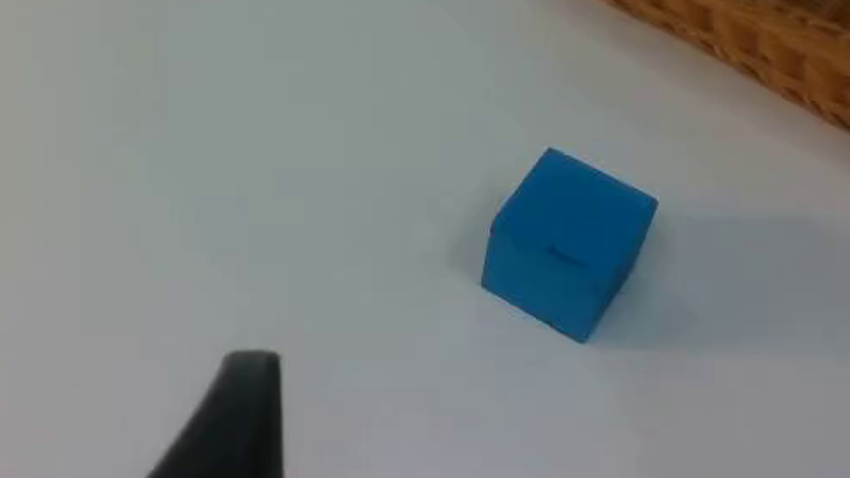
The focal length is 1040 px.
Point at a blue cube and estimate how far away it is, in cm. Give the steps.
Pixel: (567, 241)
Opposite edges: (524, 312), (604, 173)
Size in pixels = sqrt((604 - 524)^2 + (312 - 173)^2) = 160 px
True size: about 6.7 cm
Distance from the camera = focal length * true size / size in pixels = 1040 * 6.7 / 160 = 43.5 cm
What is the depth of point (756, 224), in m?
0.47
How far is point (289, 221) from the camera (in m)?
0.48
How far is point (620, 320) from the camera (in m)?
0.44
